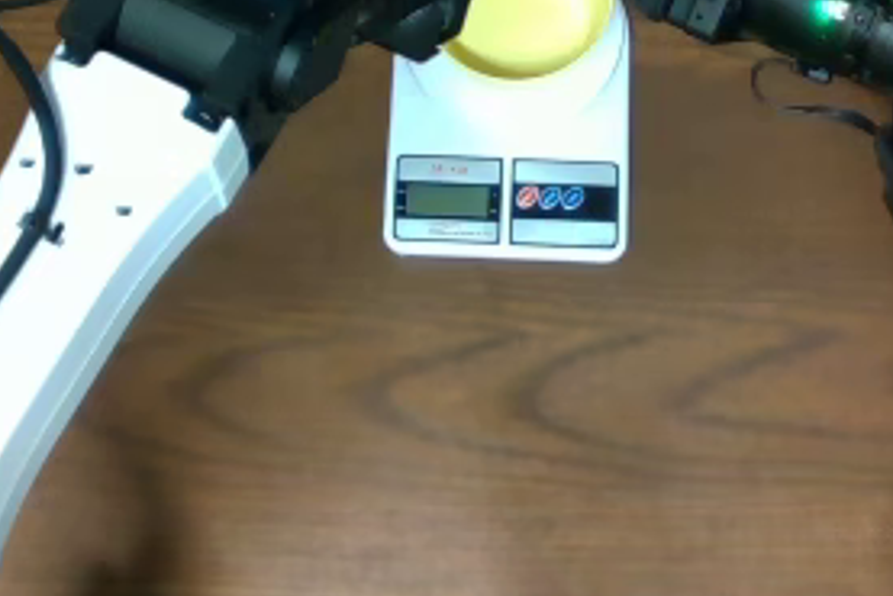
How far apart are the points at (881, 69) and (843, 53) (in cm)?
1.7
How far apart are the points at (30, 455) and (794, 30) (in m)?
0.367
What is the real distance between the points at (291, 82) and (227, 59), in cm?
2.5
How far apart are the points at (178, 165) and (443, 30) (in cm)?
21.9
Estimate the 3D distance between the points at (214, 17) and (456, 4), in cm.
19.6
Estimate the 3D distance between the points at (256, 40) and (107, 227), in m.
0.075
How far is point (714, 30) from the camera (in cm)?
62.0
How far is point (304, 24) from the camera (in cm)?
48.1
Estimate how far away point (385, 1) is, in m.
0.585
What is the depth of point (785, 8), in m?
0.631
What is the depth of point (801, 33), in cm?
63.3
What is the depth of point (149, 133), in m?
0.453
